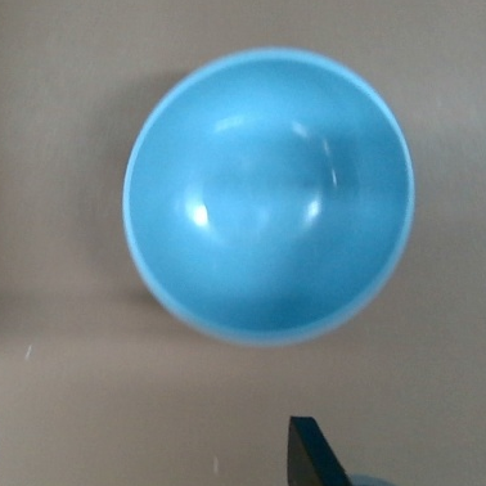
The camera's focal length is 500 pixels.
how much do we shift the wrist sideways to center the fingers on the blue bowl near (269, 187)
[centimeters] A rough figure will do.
Right by 6 cm
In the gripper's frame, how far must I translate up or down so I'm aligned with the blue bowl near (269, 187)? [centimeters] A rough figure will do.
Up by 9 cm
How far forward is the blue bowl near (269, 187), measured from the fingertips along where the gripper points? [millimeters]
105 mm
